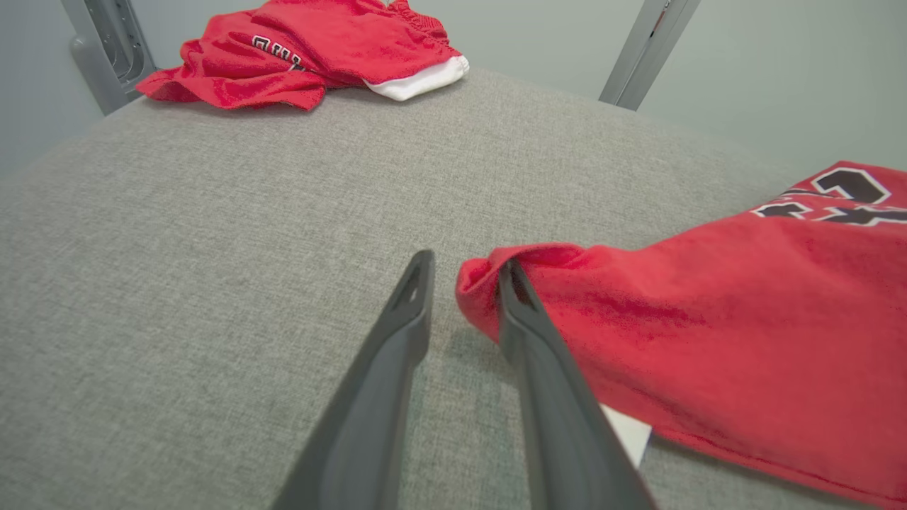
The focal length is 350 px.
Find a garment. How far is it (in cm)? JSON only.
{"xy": [291, 48], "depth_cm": 22.3}
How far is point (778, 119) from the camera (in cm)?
56.4
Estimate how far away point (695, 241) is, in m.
0.14
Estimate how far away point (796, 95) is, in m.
0.53
